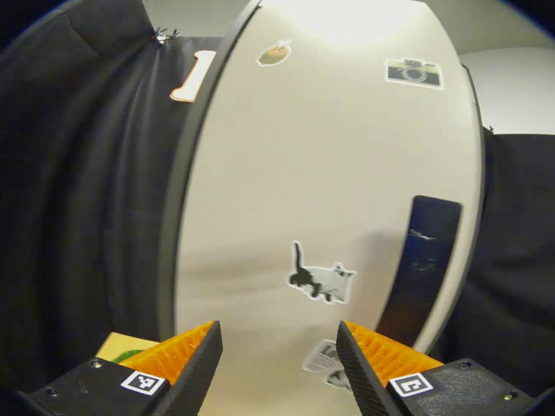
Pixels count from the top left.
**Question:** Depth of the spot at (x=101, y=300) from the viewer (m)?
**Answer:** 0.511 meters.

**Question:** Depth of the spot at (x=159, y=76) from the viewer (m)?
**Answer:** 0.516 meters.

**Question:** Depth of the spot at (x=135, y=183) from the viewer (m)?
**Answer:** 0.495 meters.

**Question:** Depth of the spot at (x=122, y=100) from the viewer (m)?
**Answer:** 0.472 meters.

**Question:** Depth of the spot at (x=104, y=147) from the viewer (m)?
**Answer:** 0.456 meters.

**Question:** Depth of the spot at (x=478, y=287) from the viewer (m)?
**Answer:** 0.214 meters.

